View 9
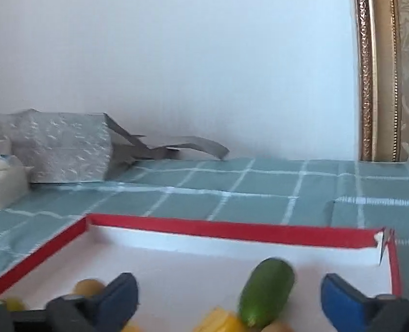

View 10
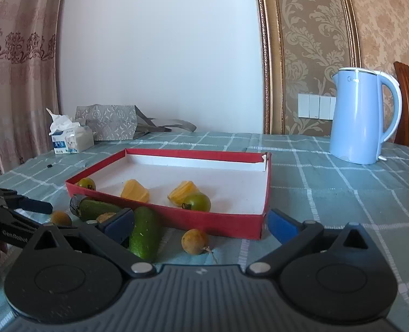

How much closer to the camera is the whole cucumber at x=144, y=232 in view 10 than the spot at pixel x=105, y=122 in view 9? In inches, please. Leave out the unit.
15.4
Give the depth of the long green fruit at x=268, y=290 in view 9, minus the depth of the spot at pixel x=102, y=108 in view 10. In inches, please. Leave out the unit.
-15.9
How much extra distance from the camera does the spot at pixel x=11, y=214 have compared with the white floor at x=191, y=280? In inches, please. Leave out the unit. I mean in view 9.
8.0
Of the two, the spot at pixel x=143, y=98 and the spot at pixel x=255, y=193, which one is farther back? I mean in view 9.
spot at pixel x=143, y=98
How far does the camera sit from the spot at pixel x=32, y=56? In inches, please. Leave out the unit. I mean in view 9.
37.7
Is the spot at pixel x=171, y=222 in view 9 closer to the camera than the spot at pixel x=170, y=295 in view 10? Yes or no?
no
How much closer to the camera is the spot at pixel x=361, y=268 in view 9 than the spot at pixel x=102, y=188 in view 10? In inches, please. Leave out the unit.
1.7
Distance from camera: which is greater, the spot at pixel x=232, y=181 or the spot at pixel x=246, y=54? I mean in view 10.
spot at pixel x=246, y=54
